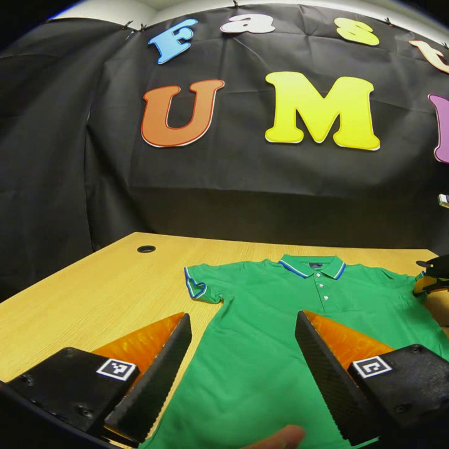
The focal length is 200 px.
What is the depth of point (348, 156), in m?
0.481
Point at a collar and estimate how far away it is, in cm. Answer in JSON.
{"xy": [295, 262], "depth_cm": 44.5}
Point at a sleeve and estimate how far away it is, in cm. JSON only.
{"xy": [212, 282], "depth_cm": 35.3}
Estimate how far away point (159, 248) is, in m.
0.521
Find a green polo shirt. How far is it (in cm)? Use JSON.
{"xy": [323, 287], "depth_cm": 35.3}
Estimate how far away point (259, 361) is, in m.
0.194
